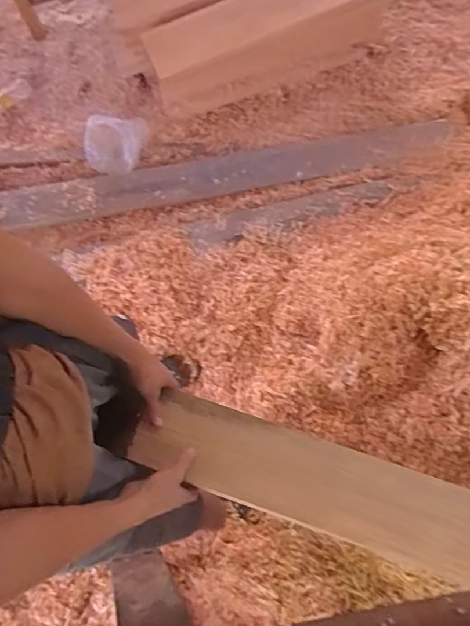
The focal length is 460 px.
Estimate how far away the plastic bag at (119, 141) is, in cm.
160.0
